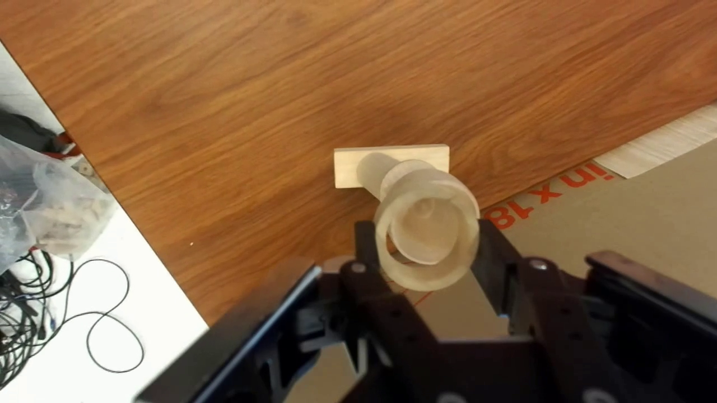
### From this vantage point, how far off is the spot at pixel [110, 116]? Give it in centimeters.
33.3

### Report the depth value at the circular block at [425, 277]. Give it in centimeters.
16.7

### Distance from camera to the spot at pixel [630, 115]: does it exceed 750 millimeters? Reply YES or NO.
NO

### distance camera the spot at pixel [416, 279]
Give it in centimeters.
16.7

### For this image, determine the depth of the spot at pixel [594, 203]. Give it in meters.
0.352

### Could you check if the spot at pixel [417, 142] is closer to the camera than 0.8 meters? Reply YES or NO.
YES

